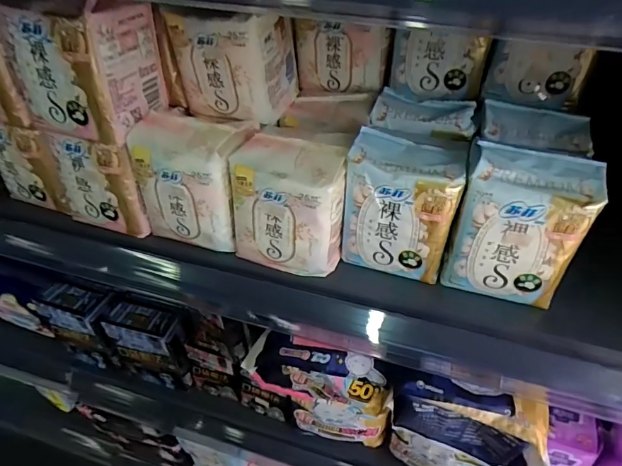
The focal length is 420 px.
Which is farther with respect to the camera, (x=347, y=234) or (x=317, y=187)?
(x=347, y=234)

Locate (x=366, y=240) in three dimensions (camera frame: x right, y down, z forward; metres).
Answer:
(0.052, 0.007, 0.389)

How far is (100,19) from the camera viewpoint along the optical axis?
338 mm

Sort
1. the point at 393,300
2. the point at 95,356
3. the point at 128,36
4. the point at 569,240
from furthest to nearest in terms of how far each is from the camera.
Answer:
the point at 95,356 → the point at 393,300 → the point at 128,36 → the point at 569,240

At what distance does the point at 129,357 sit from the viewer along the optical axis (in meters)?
0.626

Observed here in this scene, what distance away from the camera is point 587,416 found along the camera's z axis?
0.466m

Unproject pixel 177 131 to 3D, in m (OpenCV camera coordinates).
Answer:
(-0.120, -0.091, 0.388)

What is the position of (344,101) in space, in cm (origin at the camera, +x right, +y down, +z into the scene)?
(3.6, -14.2, 46.0)

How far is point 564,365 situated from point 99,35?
665 mm

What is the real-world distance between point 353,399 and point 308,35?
0.384 metres

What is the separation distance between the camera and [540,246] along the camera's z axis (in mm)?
330

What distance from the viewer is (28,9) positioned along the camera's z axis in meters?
0.334

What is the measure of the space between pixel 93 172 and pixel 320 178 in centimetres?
23.2

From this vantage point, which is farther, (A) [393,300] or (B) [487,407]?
(A) [393,300]

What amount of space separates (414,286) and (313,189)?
0.150m

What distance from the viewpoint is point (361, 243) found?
0.393 metres

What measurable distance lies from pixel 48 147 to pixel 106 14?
163 millimetres

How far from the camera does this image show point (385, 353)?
440mm

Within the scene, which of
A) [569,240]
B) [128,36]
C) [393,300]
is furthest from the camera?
[393,300]

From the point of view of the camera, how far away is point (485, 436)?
40.9 centimetres

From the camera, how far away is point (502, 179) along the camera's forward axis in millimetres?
323

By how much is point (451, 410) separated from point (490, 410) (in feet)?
0.113
